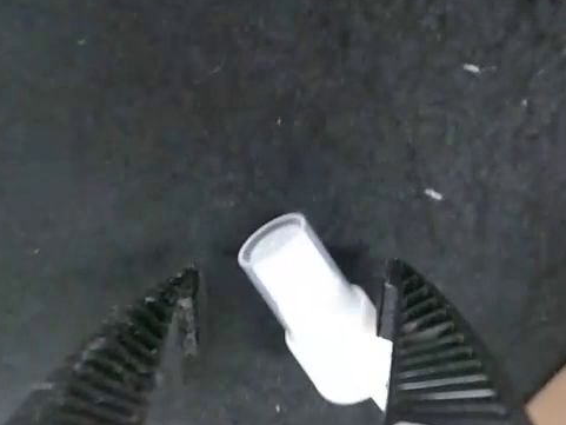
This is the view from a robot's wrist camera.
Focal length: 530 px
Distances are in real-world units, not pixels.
Judging from the image, how far is the point at (394, 74) from the point at (448, 110)?
1.5 cm
In this picture, how far from the camera is the point at (448, 110)?
12.0 cm
Now determine: the point at (451, 86) or the point at (207, 360), which is farther from the camera?
the point at (207, 360)
What's the range from the camera to the point at (533, 311)?
14.6 cm
What's the 3D distance the point at (533, 311) to the point at (38, 194)?
13.0 cm
Is the point at (394, 74) in excess of 27 cm from the lens? Write 1 for yes and 0 for no.
0
